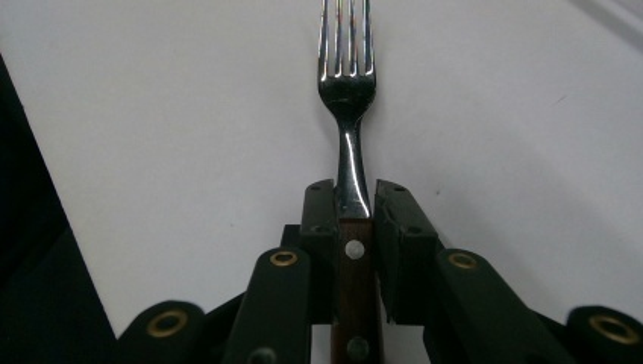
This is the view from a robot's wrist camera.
the depth at the surface at (x=417, y=88)? Round it.

14 centimeters.

Tell me the distance between the camera and the surface at (x=31, y=305). Round it.

Approximately 13 centimeters.

Looking at this photo, what's the depth of the surface at (x=642, y=155)? Round it.

Somewhere near 12 centimeters.

So how far is the surface at (x=285, y=179) from the surface at (x=364, y=298)? Round it.

Somewhere around 6 centimeters.

i need the depth for the surface at (x=583, y=75)
Round it.

About 14 centimeters from the camera.

Which is closest to the camera between the surface at (x=34, y=120) and the surface at (x=364, y=298)?

The surface at (x=364, y=298) is nearer the lens.

What's the camera's distance to the surface at (x=285, y=179)? Round it.

Somewhere near 13 centimeters.

